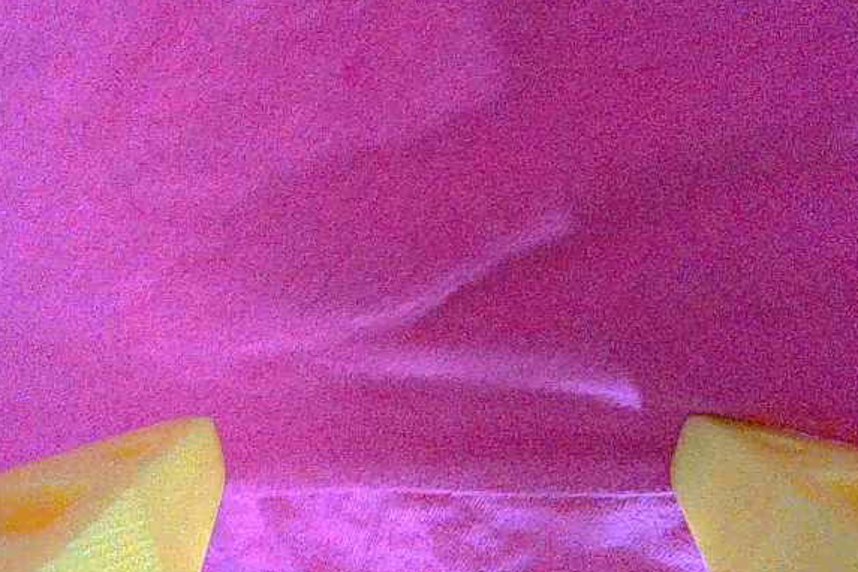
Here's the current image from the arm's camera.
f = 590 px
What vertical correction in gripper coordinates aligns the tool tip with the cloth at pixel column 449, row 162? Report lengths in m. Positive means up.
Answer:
0.042
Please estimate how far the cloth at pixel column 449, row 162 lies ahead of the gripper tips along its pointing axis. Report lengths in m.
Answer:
0.014
